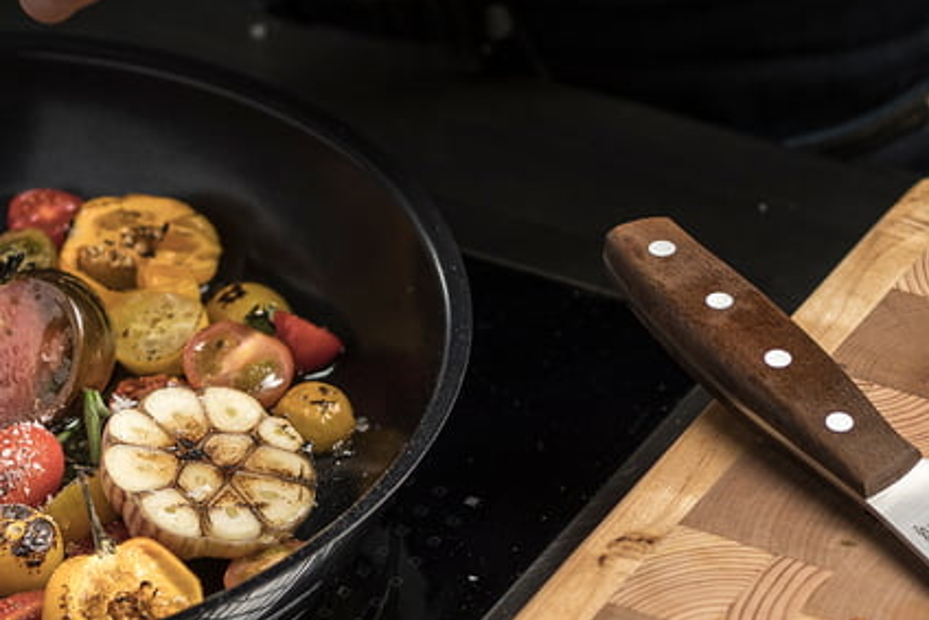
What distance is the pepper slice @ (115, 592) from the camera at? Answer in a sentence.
The pepper slice @ (115, 592) is at a depth of 110.4 centimetres.
